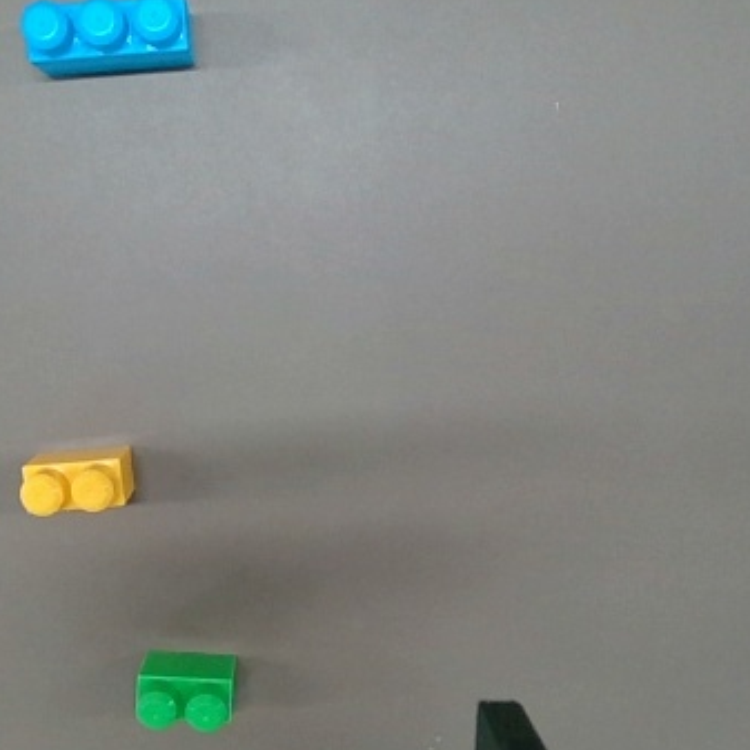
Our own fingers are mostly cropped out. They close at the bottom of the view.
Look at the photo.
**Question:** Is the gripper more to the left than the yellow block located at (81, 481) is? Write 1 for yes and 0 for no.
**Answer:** 0

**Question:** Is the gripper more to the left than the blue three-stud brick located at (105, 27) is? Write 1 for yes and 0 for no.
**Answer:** 0

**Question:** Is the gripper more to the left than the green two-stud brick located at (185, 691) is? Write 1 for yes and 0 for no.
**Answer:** 0

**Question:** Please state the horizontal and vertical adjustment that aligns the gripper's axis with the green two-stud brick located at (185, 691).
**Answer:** left: 2.1in, down: 6.6in

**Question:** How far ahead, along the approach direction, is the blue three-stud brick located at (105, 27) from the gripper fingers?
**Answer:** 13.9in

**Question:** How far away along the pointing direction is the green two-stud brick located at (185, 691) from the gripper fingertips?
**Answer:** 15.2in

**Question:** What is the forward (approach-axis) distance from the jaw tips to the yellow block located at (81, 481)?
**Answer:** 14.5in

